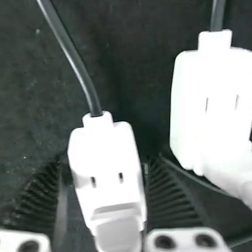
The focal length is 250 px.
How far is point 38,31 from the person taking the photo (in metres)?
0.104

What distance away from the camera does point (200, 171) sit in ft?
0.368

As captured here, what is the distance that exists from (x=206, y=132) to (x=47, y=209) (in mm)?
70

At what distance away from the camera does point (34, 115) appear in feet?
0.403

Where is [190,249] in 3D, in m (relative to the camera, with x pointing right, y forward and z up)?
(0.018, 0.072, -0.035)

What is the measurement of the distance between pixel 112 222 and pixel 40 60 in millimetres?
78

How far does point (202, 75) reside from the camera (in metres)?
0.096

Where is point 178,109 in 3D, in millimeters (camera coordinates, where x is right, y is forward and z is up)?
(22, 109, 7)

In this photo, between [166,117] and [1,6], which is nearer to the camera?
[1,6]

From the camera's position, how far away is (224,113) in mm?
102

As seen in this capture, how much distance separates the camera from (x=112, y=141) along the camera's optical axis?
0.103 metres

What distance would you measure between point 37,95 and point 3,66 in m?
0.019

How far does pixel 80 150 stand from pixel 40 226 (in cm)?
3.2

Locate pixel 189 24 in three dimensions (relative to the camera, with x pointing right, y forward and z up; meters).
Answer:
(0.026, 0.103, 0.041)

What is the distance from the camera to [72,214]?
0.507 feet

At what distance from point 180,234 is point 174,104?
55mm

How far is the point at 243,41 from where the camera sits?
107 mm

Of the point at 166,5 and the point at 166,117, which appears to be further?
the point at 166,117

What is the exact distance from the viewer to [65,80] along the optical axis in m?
0.114

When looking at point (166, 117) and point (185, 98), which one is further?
point (166, 117)

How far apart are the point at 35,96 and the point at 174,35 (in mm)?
69
